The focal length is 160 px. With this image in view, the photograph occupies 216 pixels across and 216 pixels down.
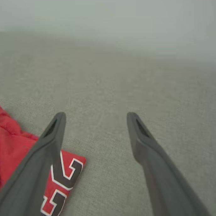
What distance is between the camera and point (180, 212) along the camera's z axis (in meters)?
0.06

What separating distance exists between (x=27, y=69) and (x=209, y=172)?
421 millimetres

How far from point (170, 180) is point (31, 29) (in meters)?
0.79

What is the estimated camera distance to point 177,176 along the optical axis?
67 millimetres

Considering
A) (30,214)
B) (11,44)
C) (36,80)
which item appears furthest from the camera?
(11,44)

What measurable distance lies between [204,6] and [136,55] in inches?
8.00

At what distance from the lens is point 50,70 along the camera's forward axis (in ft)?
1.20

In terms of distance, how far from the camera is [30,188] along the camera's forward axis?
5.8cm

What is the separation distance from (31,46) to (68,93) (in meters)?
0.24

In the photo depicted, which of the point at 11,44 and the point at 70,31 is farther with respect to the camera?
the point at 70,31

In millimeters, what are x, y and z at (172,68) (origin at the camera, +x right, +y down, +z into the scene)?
(144, -89, 361)

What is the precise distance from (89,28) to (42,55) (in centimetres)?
23.1

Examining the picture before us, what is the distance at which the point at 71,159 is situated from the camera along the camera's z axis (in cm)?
22.3

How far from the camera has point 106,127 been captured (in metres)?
0.27

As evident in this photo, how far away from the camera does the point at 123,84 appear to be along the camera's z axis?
329mm

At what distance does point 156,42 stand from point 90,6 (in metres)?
0.24

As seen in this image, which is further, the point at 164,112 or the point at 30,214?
the point at 164,112

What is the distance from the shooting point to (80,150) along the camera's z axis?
0.824 feet

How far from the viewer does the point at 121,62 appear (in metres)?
0.38

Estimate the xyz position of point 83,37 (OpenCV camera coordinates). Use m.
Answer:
(-0.094, -0.273, 0.584)

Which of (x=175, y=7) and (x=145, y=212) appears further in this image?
(x=175, y=7)

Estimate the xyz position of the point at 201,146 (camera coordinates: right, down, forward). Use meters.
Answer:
(0.146, 0.060, 0.253)

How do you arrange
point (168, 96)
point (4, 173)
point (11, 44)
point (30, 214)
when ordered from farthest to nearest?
1. point (11, 44)
2. point (168, 96)
3. point (4, 173)
4. point (30, 214)
